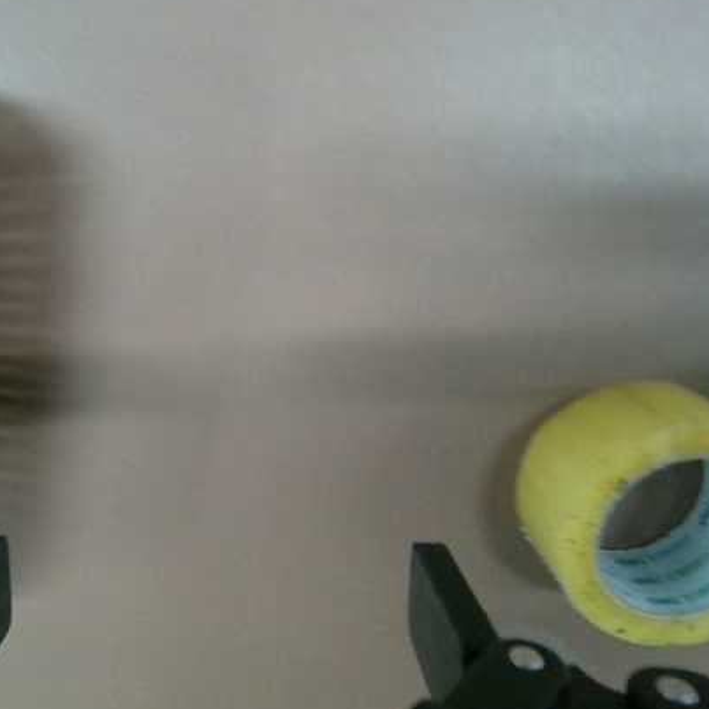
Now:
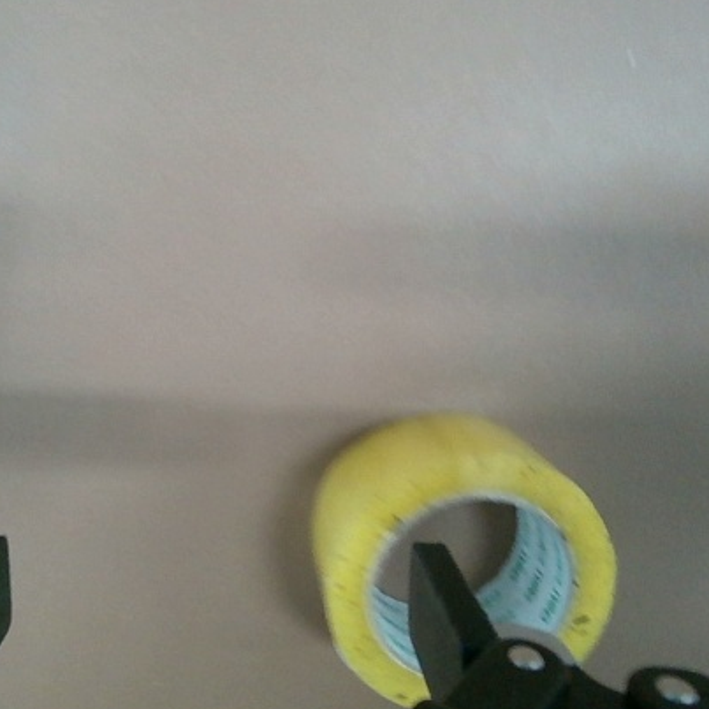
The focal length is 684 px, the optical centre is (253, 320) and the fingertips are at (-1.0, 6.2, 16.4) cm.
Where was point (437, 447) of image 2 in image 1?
[650, 415]
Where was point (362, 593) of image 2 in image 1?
[589, 545]
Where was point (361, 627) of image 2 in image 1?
[588, 574]
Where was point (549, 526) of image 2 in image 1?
out of view
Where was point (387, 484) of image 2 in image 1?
[611, 451]
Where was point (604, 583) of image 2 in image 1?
out of view
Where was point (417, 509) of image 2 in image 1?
[641, 471]
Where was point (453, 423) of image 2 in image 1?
[654, 392]
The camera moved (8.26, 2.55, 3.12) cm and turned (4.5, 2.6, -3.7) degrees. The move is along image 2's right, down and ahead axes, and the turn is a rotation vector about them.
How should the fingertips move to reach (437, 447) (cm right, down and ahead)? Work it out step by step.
Match in image 1: (650, 415)
Lens distortion: small
Corrected for the turn = (650, 415) rotated by (-4.5, -2.6, 3.7) degrees = (607, 492)
Parallax in x = 607 - 437 = 170 px
Pixels from centre = 607 - 253 = 354 px
Depth = (focal length * move right - pixels from centre * move ahead) / parallax = (684 * 8.26 - 354 * 3.12) / 170 = (5649.84 - 1104.48) / 170 = 4545.36 / 170 = 26.7 cm
Right of the camera = (x - centre x) * depth / focal length = (437 - 253) * 26.7 / 684 = 7.2 cm
Down from the camera = (y - centre y) * depth / focal length = (447 - 320) * 26.7 / 684 = 5.0 cm
Offset = (right, down, depth) - fingertips = (7.2, 5.0, 26.7) - (-1.0, 6.2, 16.4) = (8.2, -1.2, 10.3) cm
If I closed now, would that point be between the fingertips? no
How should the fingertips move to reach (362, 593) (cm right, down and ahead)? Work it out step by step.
Match in image 1: (589, 545)
Lens distortion: small
Corrected for the turn = (589, 545) rotated by (-4.5, -2.6, 3.7) degrees = (544, 622)
Parallax in x = 544 - 362 = 182 px
Pixels from centre = 544 - 253 = 291 px
Depth = (focal length * move right - pixels from centre * move ahead) / parallax = (684 * 8.26 - 291 * 3.12) / 182 = (5649.84 - 907.92) / 182 = 4741.92 / 182 = 26.1 cm
Right of the camera = (x - centre x) * depth / focal length = (362 - 253) * 26.1 / 684 = 4.2 cm
Down from the camera = (y - centre y) * depth / focal length = (593 - 320) * 26.1 / 684 = 10.4 cm
Offset = (right, down, depth) - fingertips = (4.2, 10.4, 26.1) - (-1.0, 6.2, 16.4) = (5.2, 4.2, 9.7) cm
If I closed now, would that point be between the fingertips? no
